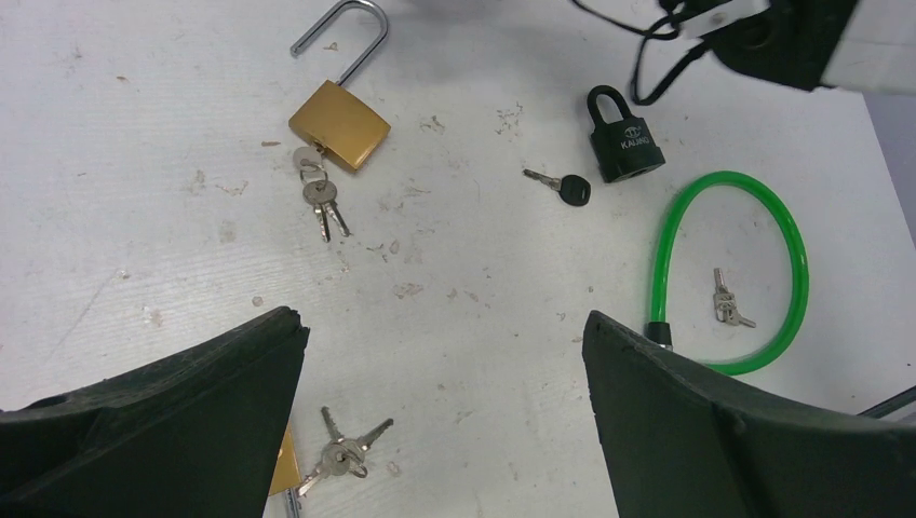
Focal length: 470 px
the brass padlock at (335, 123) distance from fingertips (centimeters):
22.6
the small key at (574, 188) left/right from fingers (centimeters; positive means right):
10.4
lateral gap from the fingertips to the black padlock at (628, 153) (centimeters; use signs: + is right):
15.1
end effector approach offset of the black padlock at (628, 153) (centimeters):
24.8
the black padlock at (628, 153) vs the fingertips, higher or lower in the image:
higher
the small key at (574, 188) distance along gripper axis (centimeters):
22.4
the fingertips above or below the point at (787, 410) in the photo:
above
